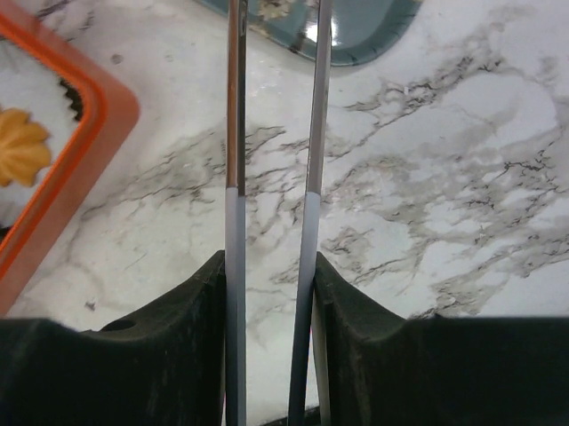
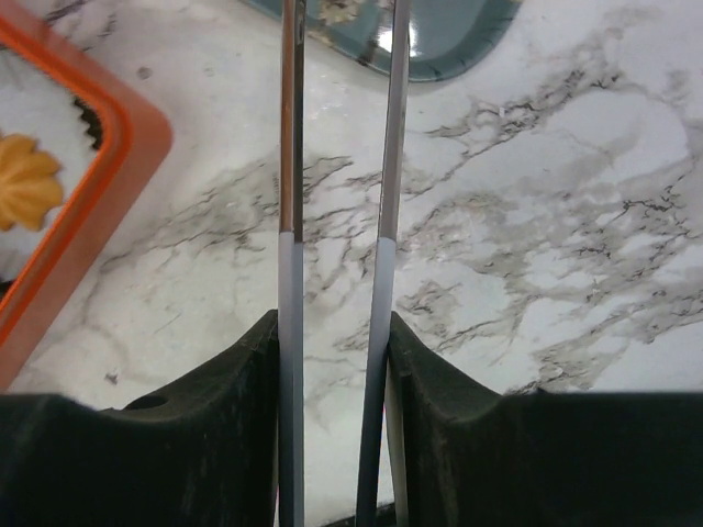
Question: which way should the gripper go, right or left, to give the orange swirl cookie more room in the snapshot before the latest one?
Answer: right

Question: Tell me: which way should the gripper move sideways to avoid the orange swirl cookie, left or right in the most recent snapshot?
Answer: right

